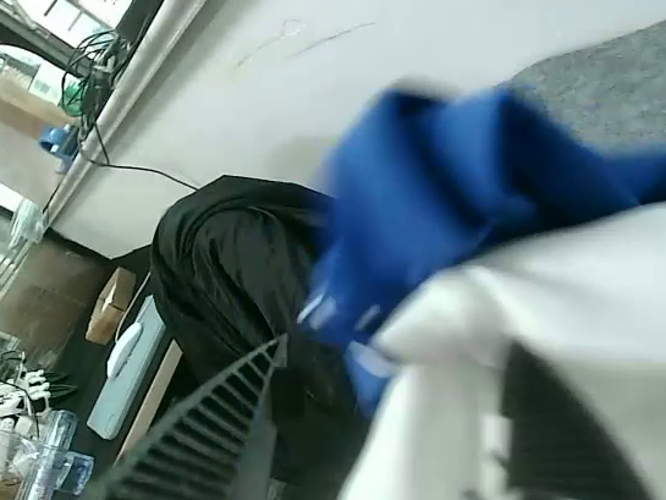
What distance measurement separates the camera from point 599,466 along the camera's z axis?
85mm

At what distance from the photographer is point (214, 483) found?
8.8 cm

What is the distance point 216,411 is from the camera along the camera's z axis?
0.102 metres

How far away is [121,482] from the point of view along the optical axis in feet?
0.276

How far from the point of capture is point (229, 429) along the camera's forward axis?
99 mm

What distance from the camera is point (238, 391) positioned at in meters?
0.108
